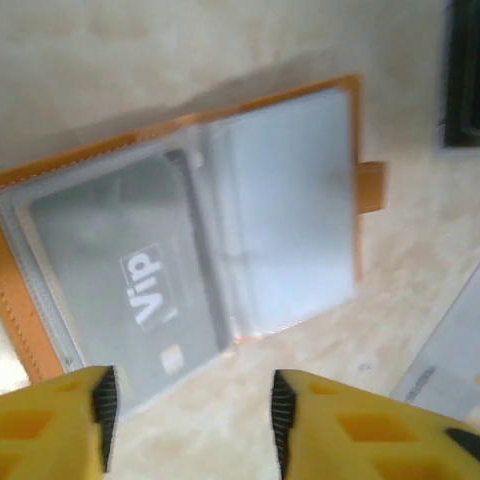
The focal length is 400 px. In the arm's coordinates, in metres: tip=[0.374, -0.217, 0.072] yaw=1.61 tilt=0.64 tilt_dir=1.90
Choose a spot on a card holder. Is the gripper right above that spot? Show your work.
Card holder: pixel (7, 270)
Spot straight below the gripper: (112, 313)
Gap right in the image ≈ -0.029 m
Gap up in the image ≈ 0.020 m
Image right, in the arm's axes = (cos(yaw), sin(yaw)) = (cos(1.61), sin(1.61)) = (-0.039, 0.999)
Image up, in the arm's axes = (-sin(yaw), cos(yaw)) = (-0.999, -0.039)
Move = gap right × image right + gap up × image up = -0.029 × (-0.039, 0.999) + 0.020 × (-0.999, -0.039) = (-0.019, -0.030) m
Goal = tip + move = (0.374, -0.217) + (-0.019, -0.030) = (0.355, -0.247) m
Distance to move = √((-0.019)² + (-0.030)²) = 0.036 m
Lined up (within 0.02 m)? 0.036 ≥ 0.02, so no
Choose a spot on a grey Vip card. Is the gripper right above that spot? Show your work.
Grey Vip card: pixel (127, 270)
Spot straight below the gripper: (112, 313)
Gap right in the image ≈ 0.007 m
Gap up in the image ≈ 0.014 m
Image right, in the arm's axes = (cos(yaw), sin(yaw)) = (cos(1.61), sin(1.61)) = (-0.039, 0.999)
Image up, in the arm's axes = (-sin(yaw), cos(yaw)) = (-0.999, -0.039)
Move = gap right × image right + gap up × image up = 0.007 × (-0.039, 0.999) + 0.014 × (-0.999, -0.039) = (-0.014, 0.006) m
Goal = tip + move = (0.374, -0.217) + (-0.014, 0.006) = (0.360, -0.211) m
Distance to move = √((-0.014)² + 0.006²) = 0.015 m
Lined up (within 0.02 m)? 0.015 < 0.02, so yes
